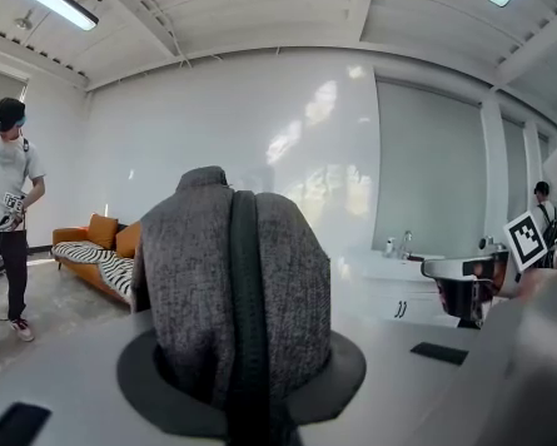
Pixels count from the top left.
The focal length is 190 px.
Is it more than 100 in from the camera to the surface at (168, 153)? nope
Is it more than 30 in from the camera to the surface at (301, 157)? yep
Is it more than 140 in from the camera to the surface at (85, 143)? nope
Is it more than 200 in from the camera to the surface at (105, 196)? nope
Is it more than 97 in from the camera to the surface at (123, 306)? nope
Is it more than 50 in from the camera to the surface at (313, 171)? yep
